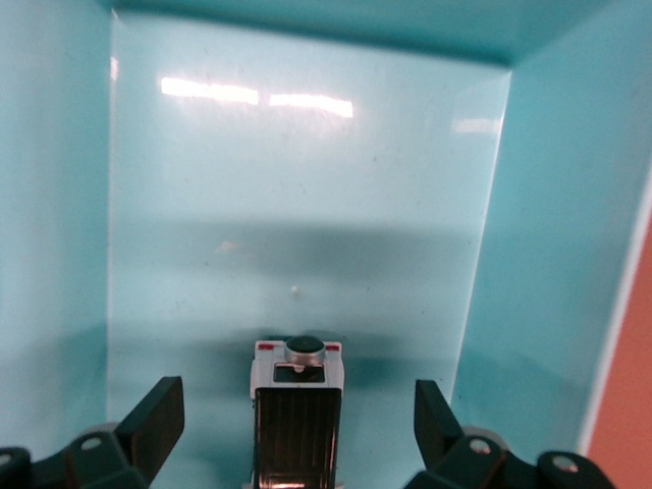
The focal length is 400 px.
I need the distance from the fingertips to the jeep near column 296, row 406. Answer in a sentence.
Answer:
From the fingertips, the distance to the jeep near column 296, row 406 comes to 0.033m.
